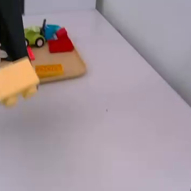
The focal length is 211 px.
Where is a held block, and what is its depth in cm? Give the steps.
Position in the image: (12, 80)
Edge pixels: (5, 65), (20, 95)
Size in the image = sqrt((20 - 5)**2 + (95 - 65)**2) = 34 px
Physical size ~ 2.4 cm
Distance = focal length * physical size / size in the image = 211 * 2.4 / 34 = 14.9 cm
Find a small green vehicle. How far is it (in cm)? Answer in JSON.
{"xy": [34, 36], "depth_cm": 56.7}
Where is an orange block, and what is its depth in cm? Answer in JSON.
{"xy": [50, 70], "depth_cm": 47.6}
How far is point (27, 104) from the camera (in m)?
0.433
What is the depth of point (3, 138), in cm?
36.9
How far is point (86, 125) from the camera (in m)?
0.401
